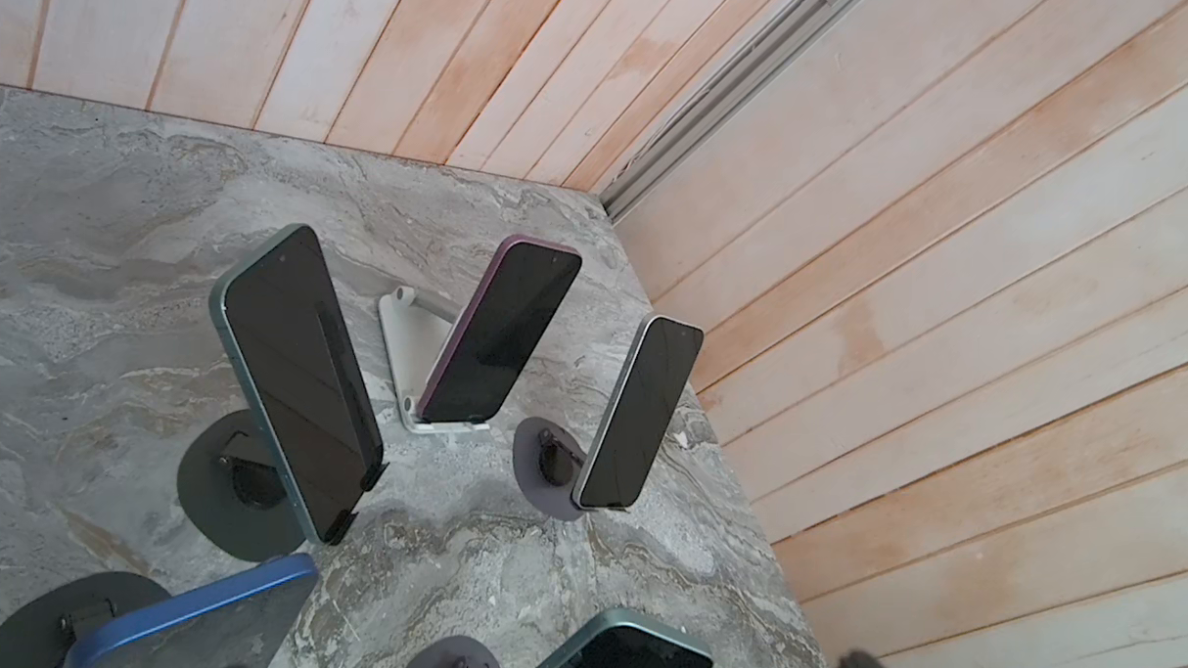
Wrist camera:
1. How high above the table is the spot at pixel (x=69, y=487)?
0.000 metres
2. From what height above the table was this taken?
0.380 metres
